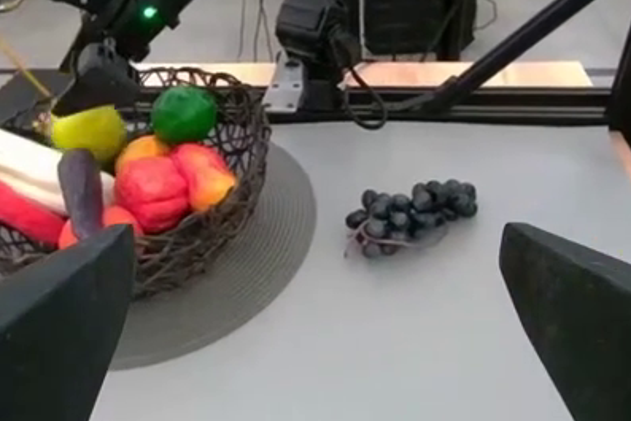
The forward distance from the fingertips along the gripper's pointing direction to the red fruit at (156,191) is 0.35 metres.
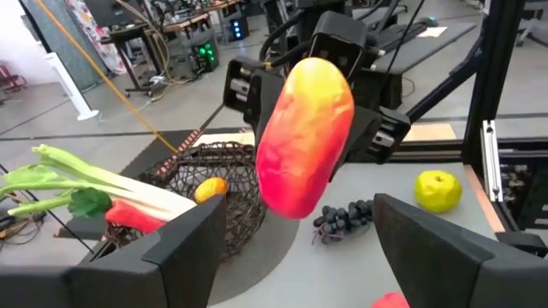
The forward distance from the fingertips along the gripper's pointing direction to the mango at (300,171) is 0.08 metres.
